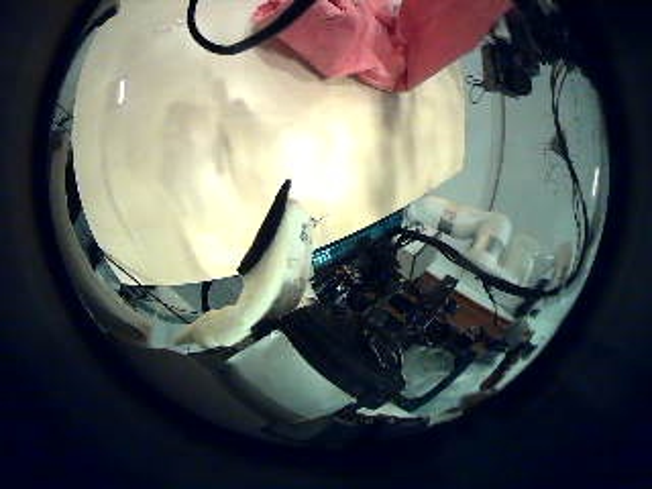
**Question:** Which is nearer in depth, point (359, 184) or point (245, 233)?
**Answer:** Point (245, 233)

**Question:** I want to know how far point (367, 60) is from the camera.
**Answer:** Approx. 19.5 centimeters

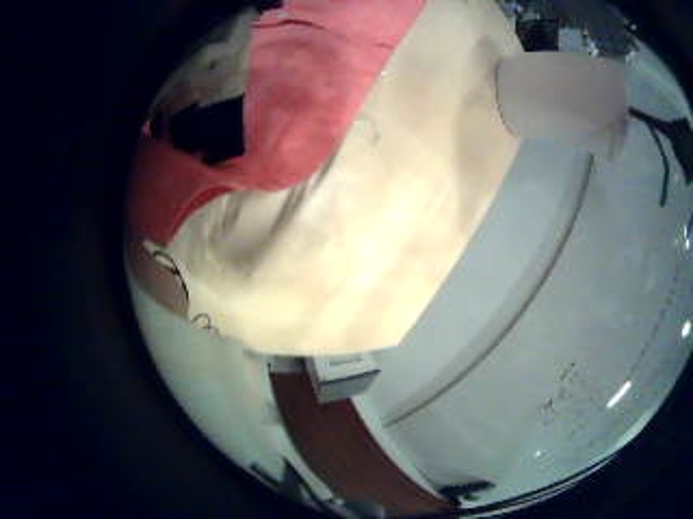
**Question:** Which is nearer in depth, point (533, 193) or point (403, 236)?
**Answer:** Point (403, 236)

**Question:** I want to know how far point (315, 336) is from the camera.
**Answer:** Approx. 19.9 centimeters

